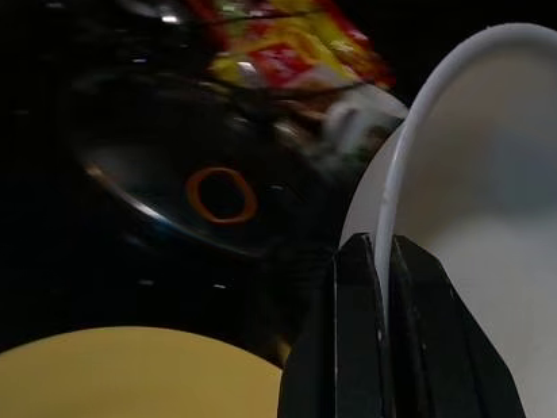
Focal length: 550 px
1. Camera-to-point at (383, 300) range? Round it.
9 cm.
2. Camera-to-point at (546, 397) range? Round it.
16 cm.
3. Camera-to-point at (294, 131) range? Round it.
53 cm.
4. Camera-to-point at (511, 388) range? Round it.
7 cm.
